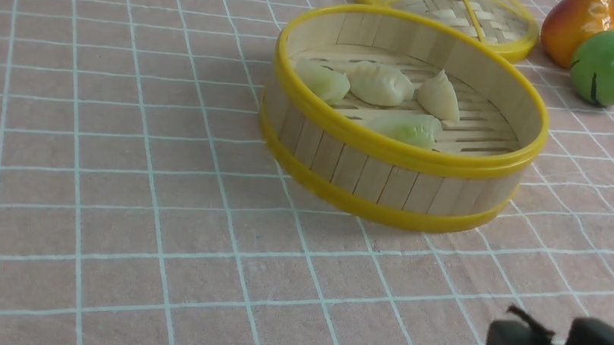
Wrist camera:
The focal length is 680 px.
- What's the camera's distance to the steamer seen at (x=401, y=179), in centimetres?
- Maybe 47.9 centimetres.
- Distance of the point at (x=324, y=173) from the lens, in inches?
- About 19.7 inches.
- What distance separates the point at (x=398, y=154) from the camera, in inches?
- The camera is 18.4 inches from the point at (x=398, y=154).
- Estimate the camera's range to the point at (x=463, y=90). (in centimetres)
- The point at (x=463, y=90) sits about 61.9 centimetres away.
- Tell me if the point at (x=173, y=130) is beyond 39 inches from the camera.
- No.
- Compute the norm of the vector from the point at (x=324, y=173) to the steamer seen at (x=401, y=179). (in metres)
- Around 0.058 metres.
